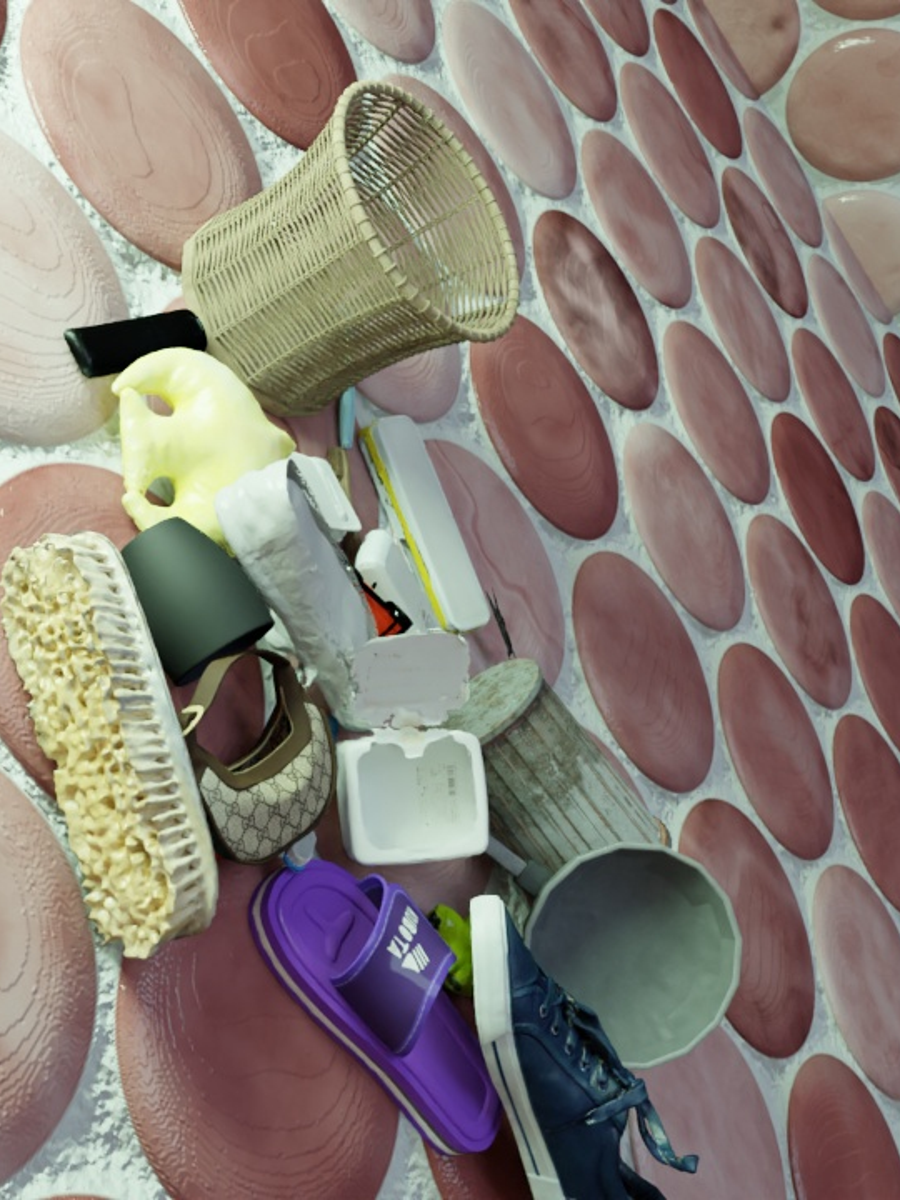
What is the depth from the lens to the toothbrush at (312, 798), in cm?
113.1
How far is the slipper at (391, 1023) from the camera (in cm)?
109.4
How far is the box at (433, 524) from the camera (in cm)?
137.7
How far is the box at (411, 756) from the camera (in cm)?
113.5
